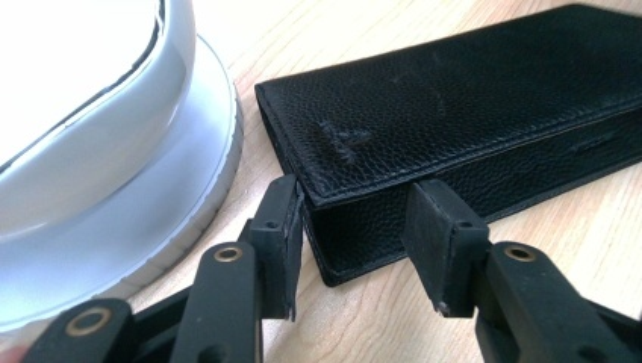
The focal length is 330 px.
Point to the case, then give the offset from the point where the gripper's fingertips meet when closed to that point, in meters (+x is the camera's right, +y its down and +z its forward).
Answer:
(468,97), offset (0.047, -0.040, 0.012)

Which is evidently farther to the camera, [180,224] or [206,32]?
[206,32]

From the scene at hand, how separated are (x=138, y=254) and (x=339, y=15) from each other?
0.17m

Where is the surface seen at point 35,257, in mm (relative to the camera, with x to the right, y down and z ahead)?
(-103, 27, 118)

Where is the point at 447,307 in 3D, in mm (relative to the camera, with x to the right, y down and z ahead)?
(30, 30, 78)

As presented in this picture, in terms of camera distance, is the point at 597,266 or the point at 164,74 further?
the point at 597,266

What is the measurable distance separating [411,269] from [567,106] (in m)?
0.08

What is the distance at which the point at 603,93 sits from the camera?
0.399 ft

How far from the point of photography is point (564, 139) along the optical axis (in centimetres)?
13.6

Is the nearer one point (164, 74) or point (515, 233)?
point (164, 74)

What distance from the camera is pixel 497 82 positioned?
0.13 meters

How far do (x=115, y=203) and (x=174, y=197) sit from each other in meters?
0.02

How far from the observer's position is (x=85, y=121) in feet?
0.25

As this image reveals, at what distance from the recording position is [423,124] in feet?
0.37

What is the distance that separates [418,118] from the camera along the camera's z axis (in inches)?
4.55

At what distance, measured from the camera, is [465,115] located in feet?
0.38

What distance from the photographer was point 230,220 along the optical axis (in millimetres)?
140

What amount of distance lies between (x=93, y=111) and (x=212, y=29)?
13.6 cm
